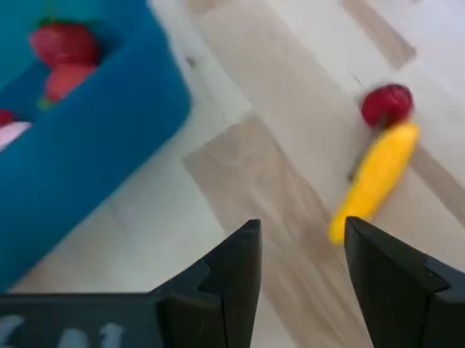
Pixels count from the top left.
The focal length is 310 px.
Question: Give the depth of the red strawberry seen at (63, 43) relative to the camera. Reply in plain English.
Answer: From where the picture was taken, the red strawberry seen at (63, 43) is about 16.2 centimeters away.

Question: Would you mind estimating how wide the red strawberry seen at (63, 43) is? Reply in plain English.
Answer: The real-world width of the red strawberry seen at (63, 43) is close to 2.2 centimeters.

